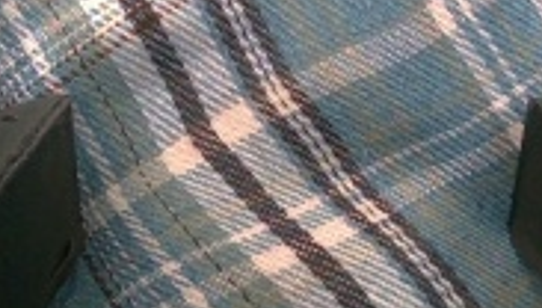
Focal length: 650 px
Checking: how far is pixel (365, 202) from my camera right now? A rough figure will do.
101 millimetres

Depth reading at pixel (454, 13)? A rough figure will do.
105 millimetres

What depth does the camera see pixel (105, 125) at? A rough figure will do.
102 millimetres

